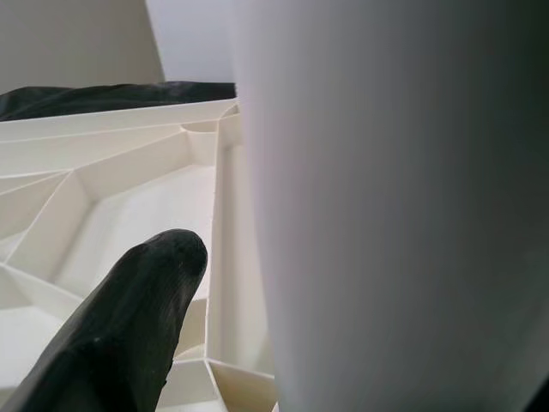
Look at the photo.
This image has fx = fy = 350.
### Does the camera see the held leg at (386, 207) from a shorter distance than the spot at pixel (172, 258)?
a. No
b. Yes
b.

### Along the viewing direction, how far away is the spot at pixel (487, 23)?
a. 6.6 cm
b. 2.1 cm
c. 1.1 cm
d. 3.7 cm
d.

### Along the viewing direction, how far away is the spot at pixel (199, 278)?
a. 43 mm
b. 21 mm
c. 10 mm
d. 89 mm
d.

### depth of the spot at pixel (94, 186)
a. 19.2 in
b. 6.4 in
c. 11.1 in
c.

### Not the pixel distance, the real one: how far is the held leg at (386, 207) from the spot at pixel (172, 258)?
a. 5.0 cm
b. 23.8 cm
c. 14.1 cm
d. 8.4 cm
a.

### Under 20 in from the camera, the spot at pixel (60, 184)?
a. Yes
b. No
a.

